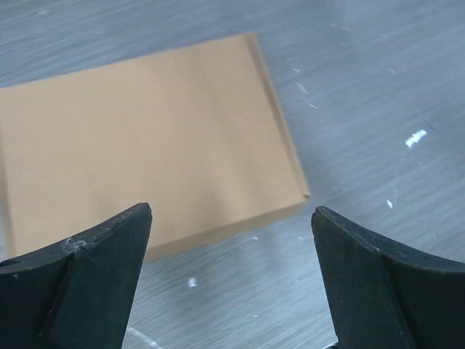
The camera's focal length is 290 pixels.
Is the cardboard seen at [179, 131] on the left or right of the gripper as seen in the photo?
left
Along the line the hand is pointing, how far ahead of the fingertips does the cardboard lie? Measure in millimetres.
116
